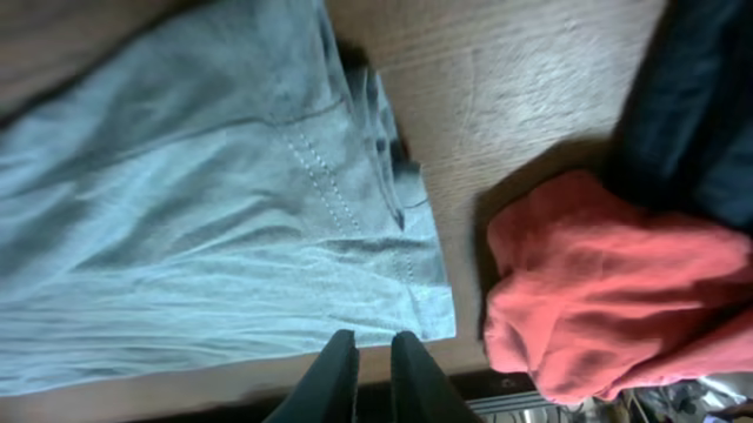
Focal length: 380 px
How far is it from the fingertips to the cloth at pixel (620, 299)?
Answer: about 11.7 centimeters
